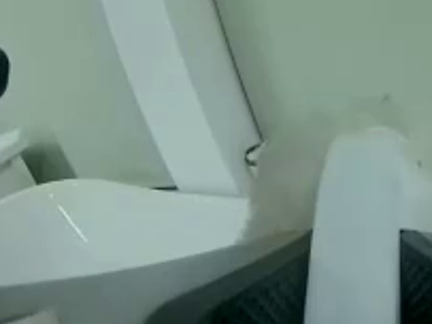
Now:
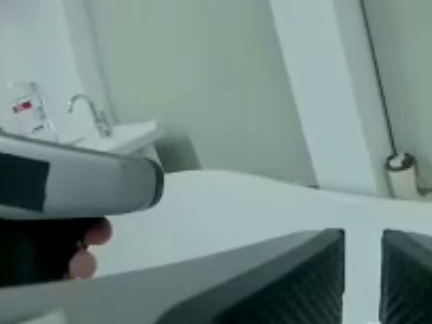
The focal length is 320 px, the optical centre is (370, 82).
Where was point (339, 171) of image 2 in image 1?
[194, 170]
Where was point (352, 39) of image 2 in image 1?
[188, 18]
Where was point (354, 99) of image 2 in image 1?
[193, 89]
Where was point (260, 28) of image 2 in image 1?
[106, 14]
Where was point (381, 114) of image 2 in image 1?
[239, 102]
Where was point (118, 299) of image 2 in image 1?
on the gripper
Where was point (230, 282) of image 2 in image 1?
on the gripper
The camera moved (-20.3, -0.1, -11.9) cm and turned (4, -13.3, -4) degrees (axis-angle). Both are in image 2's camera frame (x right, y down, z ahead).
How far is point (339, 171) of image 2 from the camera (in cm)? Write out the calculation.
In image 1: (194, 170)
Lens distortion: too large to triangulate
Estimated depth ~ 98.6 cm
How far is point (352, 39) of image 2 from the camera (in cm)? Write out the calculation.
In image 1: (188, 18)
Lens distortion: too large to triangulate
Estimated depth ~ 93.0 cm
